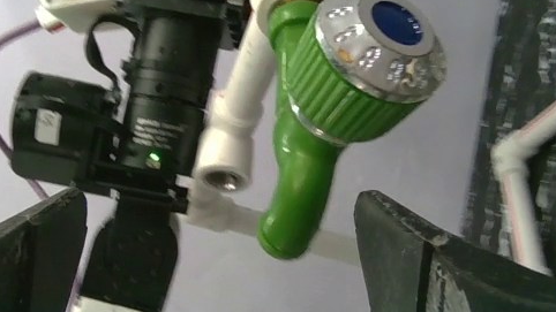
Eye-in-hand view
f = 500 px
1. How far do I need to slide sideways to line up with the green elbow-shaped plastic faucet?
Right by 35mm.
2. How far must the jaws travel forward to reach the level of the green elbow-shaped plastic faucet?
15mm.
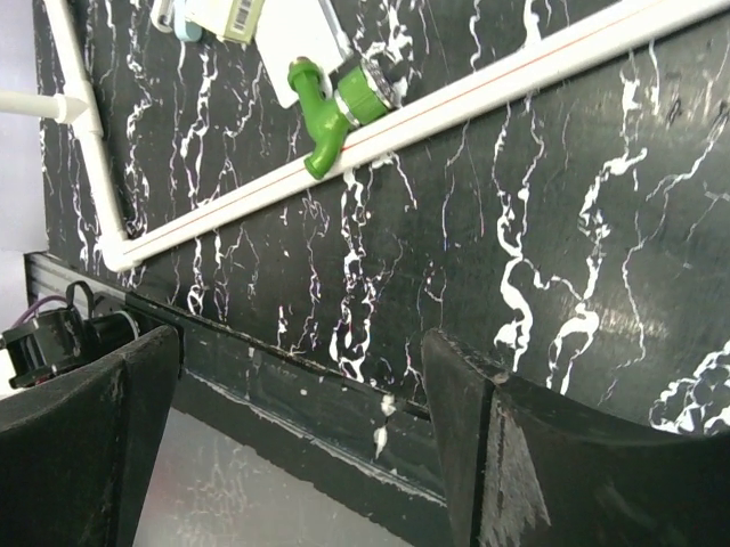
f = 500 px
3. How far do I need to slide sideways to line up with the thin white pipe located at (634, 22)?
Right by 179mm.
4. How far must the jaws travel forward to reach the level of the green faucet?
235mm.
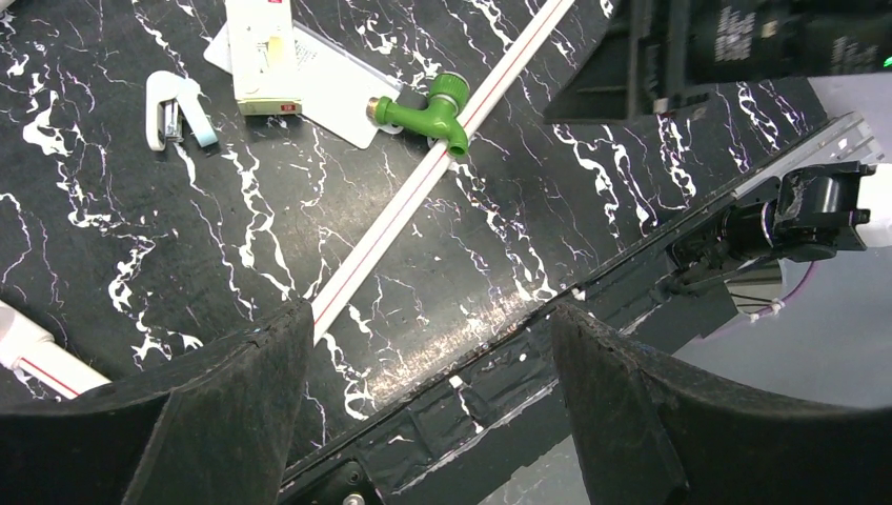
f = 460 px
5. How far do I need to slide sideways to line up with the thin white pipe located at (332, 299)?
Left by 91mm.
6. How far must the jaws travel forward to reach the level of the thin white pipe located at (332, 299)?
149mm.
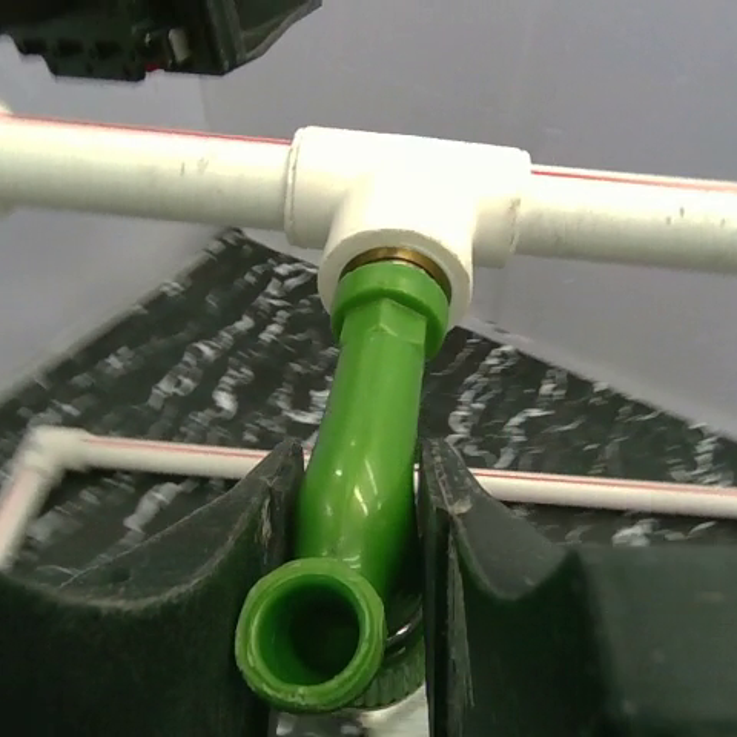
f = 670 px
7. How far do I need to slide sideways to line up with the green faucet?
Left by 3mm.
